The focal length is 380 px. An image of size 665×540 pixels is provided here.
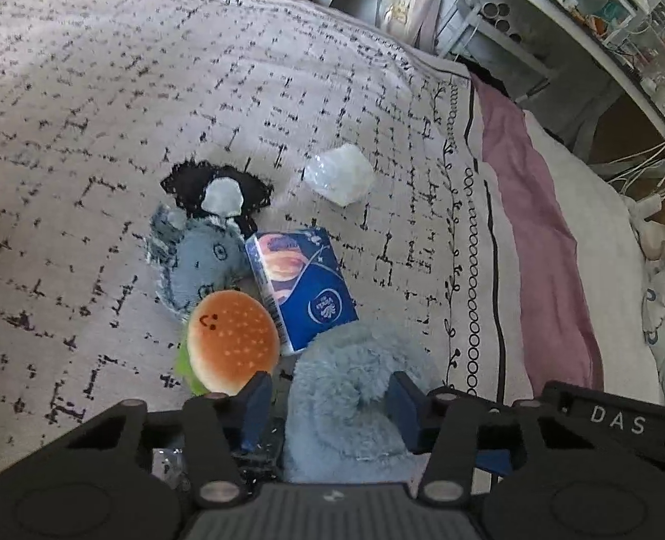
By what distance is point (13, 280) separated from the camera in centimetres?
16.9

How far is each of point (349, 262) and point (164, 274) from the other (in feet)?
0.43

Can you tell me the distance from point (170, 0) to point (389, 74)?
304mm

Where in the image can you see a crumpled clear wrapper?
[340, 180]

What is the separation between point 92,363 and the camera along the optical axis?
0.17 meters

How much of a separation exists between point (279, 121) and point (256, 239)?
13.9cm

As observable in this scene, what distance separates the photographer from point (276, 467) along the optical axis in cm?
15.6

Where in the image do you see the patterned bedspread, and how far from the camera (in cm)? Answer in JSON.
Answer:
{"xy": [131, 75], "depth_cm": 28.6}

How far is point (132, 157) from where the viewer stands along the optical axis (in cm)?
23.7

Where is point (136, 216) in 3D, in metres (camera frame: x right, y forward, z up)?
(-0.125, 0.219, 0.035)

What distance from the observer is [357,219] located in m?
0.29

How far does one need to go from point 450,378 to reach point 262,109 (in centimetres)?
26.6

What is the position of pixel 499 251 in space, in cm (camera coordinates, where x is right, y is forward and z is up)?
(16.9, 36.0, 2.0)

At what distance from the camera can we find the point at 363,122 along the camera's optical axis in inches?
14.17

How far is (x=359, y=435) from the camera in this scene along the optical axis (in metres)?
0.15

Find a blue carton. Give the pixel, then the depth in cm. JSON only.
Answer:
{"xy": [303, 288], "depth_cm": 21.4}

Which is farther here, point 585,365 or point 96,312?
point 585,365

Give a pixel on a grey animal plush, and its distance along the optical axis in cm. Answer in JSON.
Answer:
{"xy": [203, 265], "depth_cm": 20.2}

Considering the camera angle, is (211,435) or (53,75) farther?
(53,75)

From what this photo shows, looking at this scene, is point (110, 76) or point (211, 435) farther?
point (110, 76)

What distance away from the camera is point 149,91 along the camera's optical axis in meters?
0.28

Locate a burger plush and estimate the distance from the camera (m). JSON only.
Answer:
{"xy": [232, 340], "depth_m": 0.172}

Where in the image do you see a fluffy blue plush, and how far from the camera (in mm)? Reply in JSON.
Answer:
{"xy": [352, 398], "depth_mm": 157}
